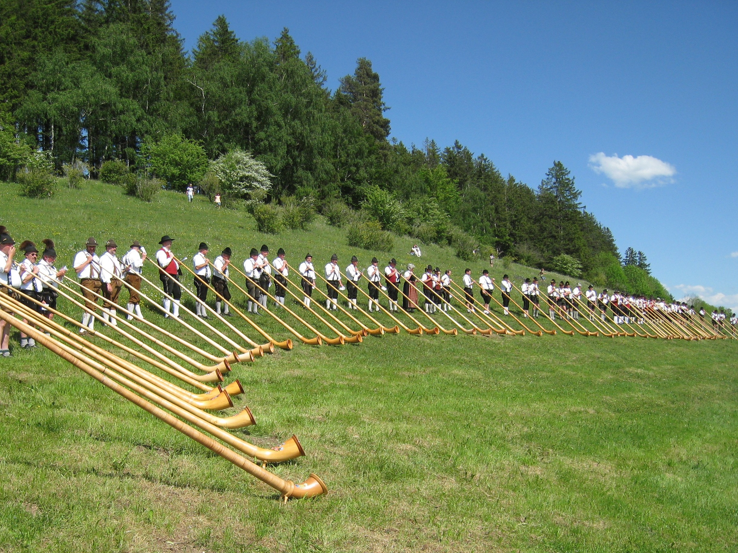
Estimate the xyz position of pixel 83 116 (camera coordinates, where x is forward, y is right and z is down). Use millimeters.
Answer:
(53857, -26334, -14784)

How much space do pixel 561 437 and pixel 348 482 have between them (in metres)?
4.42

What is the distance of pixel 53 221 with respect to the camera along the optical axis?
24910 millimetres

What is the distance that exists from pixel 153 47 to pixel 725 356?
61386 mm

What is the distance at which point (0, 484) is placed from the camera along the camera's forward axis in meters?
4.94

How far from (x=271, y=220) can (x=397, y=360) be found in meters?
21.6

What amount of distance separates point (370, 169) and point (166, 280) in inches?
2421

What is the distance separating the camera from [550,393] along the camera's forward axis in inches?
497

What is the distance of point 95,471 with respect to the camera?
18.0 feet

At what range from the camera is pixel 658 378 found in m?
17.7

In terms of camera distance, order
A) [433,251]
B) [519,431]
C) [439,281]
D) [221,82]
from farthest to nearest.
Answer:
1. [221,82]
2. [433,251]
3. [439,281]
4. [519,431]

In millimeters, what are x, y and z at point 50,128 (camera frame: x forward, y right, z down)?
(53554, -29345, -13660)

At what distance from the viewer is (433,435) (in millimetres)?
8138

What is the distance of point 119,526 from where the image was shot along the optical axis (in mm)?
4570

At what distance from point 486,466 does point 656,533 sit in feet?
6.02

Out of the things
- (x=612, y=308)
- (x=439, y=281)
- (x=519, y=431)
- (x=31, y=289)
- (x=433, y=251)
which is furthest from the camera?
(x=433, y=251)

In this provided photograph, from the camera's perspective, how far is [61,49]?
5600 centimetres

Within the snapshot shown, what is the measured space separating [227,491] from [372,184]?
68490 mm

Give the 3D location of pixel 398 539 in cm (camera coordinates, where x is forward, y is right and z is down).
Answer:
(508, 24, 222)

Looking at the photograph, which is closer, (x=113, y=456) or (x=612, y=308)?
(x=113, y=456)

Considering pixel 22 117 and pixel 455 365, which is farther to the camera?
pixel 22 117

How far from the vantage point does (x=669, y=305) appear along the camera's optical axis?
41.3 m

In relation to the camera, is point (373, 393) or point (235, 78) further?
point (235, 78)
